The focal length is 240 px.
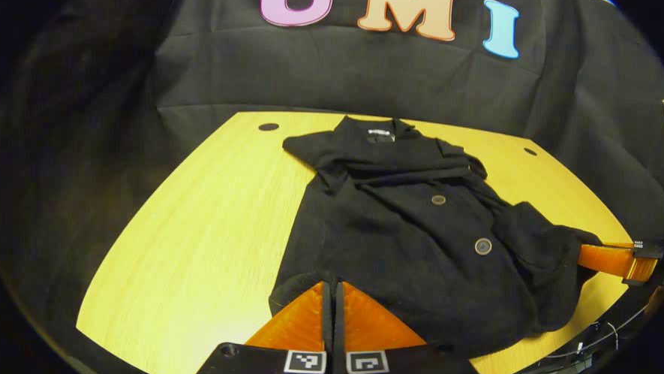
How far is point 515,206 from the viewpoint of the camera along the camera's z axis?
269mm

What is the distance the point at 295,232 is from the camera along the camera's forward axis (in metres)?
0.252

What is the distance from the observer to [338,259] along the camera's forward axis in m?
0.226

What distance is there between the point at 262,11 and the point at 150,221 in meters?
0.810

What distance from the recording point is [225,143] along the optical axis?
448 mm

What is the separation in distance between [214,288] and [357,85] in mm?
756

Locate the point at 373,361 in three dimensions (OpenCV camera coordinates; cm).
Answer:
(1.4, 6.9, 6.0)

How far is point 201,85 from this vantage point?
70.7 cm

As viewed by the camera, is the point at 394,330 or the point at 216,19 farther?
the point at 216,19

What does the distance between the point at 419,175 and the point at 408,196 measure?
48 mm

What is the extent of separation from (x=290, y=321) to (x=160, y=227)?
24.6cm

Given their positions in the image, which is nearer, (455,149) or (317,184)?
(317,184)

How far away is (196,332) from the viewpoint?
5.70 inches

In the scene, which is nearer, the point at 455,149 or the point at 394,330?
the point at 394,330

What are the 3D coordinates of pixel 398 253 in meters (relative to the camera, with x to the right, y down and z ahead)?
(0.070, 0.080, 0.236)

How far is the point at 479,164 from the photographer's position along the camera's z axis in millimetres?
375

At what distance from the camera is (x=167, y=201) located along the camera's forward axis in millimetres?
282

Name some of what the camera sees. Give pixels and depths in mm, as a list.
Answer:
- yellow wooden table (202, 242): 233 mm
- black buttoned garment (412, 227): 262 mm
